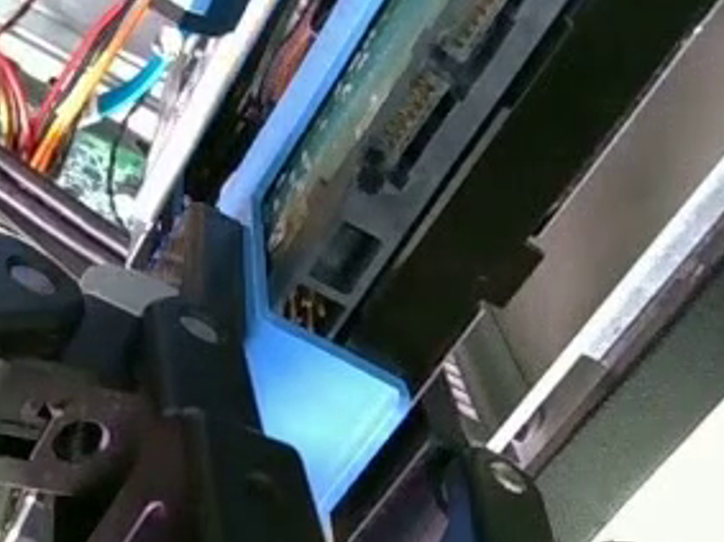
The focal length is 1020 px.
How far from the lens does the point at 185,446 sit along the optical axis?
0.291 feet

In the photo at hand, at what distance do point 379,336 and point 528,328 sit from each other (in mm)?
123

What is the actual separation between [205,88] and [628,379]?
3.55 inches

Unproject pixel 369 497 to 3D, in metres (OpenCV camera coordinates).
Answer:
(0.001, 0.030, 0.135)

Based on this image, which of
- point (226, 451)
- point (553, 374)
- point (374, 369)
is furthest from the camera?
point (553, 374)

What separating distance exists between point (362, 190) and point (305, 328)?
0.067 ft

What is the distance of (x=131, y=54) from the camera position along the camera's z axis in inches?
10.05

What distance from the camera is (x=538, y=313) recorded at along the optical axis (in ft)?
0.844

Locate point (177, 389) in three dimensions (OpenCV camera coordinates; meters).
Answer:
(-0.018, 0.012, 0.100)

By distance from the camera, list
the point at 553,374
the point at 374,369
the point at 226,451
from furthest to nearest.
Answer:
1. the point at 553,374
2. the point at 374,369
3. the point at 226,451

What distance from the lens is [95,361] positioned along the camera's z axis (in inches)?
4.13

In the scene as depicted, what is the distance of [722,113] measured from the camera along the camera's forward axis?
0.221 metres

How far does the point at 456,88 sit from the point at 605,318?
0.071 m

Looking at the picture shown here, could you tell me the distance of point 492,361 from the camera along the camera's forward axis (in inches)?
10.01

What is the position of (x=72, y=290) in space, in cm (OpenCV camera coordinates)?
(-3.2, 0.2, 10.8)

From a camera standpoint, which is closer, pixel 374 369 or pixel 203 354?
pixel 203 354

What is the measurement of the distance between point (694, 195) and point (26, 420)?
0.397ft

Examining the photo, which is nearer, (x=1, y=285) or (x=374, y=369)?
(x=1, y=285)

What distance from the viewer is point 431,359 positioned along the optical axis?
140mm

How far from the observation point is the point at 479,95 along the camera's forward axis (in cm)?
13.0

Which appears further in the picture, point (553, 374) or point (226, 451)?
point (553, 374)

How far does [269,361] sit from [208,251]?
0.061ft

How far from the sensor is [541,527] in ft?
0.389
